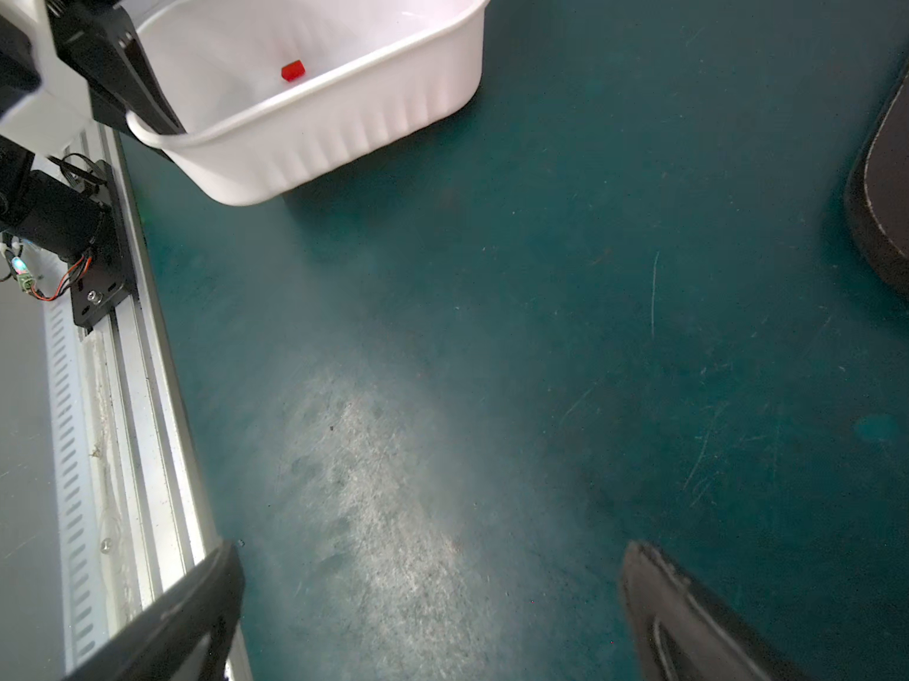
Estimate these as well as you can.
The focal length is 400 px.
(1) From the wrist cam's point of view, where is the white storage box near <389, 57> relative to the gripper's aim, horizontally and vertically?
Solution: Left by 0.023 m / up by 0.126 m
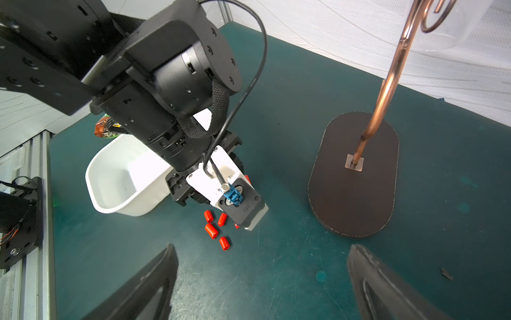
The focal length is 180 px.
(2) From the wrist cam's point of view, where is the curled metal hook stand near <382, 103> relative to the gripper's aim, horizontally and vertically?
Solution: Right by 0.113 m / up by 0.054 m
